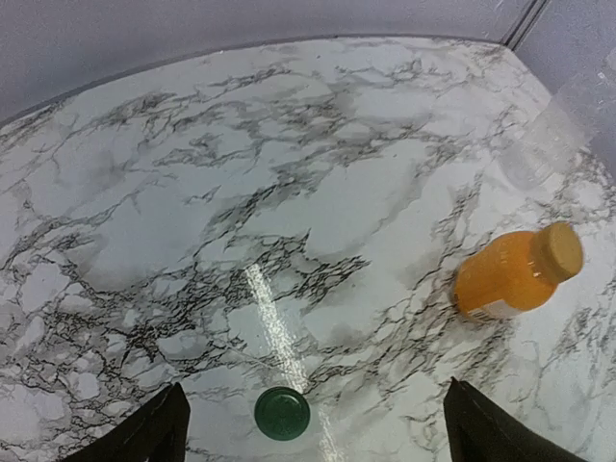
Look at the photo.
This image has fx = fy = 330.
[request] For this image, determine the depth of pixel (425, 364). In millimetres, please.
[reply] Maybe 245mm.
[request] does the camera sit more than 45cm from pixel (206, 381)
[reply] no
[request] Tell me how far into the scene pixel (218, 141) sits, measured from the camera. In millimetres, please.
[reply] The camera is 303mm from pixel (218, 141).
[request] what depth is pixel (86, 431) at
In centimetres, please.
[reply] 17.8cm or so.
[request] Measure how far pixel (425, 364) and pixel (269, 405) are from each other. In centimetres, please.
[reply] It's about 13.1cm.
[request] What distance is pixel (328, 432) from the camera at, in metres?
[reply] Its depth is about 0.213m.
